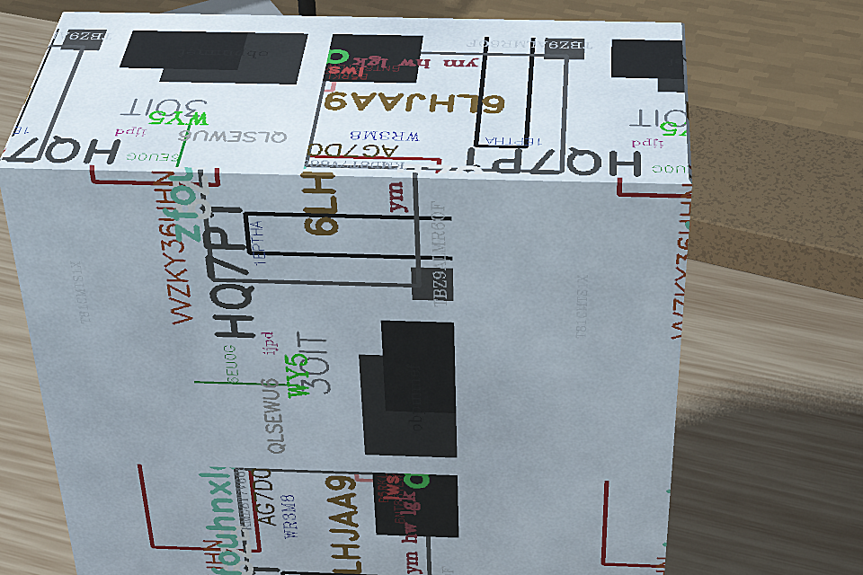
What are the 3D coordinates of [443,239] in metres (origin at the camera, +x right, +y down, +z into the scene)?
(0.003, -0.011, 0.442)

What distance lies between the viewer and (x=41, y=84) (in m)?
0.464

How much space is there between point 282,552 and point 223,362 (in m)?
0.065

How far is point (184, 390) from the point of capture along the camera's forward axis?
1.566 ft

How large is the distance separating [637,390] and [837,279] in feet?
0.942

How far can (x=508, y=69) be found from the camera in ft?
1.524

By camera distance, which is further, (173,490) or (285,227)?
(173,490)

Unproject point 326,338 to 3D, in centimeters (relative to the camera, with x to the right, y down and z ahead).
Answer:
(-2.5, 1.2, 46.3)

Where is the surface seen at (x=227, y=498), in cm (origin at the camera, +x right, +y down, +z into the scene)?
(-5.2, 5.3, 49.9)

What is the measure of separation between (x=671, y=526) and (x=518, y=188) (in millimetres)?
243

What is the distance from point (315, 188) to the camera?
1.431 feet

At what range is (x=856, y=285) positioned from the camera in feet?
2.399

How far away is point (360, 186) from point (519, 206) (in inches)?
1.39

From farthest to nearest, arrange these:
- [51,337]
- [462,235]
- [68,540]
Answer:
1. [68,540]
2. [51,337]
3. [462,235]

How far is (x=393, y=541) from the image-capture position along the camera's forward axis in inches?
19.87

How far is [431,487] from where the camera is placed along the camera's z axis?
491 millimetres

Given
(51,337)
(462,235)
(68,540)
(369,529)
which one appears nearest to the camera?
(462,235)

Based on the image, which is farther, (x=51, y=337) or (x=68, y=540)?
(x=68, y=540)

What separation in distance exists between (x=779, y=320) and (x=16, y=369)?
0.280m

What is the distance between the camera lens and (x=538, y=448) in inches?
18.92

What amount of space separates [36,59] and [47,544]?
0.304 meters

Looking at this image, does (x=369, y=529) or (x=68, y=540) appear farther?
(x=68, y=540)

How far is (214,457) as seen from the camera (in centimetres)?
49.1
